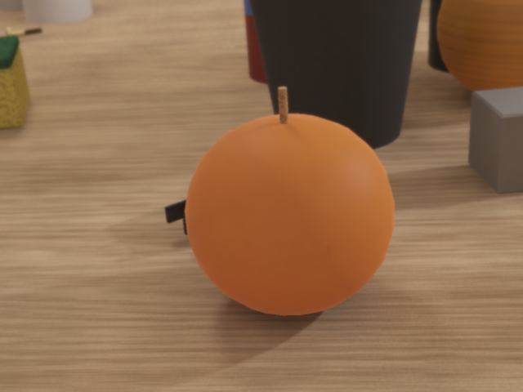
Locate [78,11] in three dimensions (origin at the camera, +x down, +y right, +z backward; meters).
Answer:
(-0.165, -0.164, -0.677)

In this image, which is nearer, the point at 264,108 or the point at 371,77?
the point at 371,77

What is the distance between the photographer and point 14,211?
30.8cm

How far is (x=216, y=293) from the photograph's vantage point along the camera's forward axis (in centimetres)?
24.0

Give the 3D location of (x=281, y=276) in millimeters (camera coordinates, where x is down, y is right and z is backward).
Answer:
(21, 5, -199)

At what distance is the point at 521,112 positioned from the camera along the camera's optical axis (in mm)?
281

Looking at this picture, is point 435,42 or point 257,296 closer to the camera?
point 257,296

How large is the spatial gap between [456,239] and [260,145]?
9.4 centimetres

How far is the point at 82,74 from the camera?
19.77 inches

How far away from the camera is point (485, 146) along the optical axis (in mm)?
299

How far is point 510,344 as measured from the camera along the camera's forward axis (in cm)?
20.6

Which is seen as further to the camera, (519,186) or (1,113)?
(1,113)

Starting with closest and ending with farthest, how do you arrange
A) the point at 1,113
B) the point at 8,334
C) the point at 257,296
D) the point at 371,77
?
1. the point at 257,296
2. the point at 8,334
3. the point at 371,77
4. the point at 1,113

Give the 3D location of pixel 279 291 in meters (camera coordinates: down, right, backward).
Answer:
(0.026, 0.005, -0.203)

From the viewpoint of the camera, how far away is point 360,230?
0.658 feet

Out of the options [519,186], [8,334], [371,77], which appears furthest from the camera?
[371,77]

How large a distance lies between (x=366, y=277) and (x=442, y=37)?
0.689 ft

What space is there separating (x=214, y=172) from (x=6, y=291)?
9.2 cm

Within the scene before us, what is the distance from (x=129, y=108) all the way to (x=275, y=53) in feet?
0.416

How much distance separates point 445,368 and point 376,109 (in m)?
0.159

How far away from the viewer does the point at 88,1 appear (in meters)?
0.690

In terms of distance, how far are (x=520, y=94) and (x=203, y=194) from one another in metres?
0.156

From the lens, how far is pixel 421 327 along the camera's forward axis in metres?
0.216
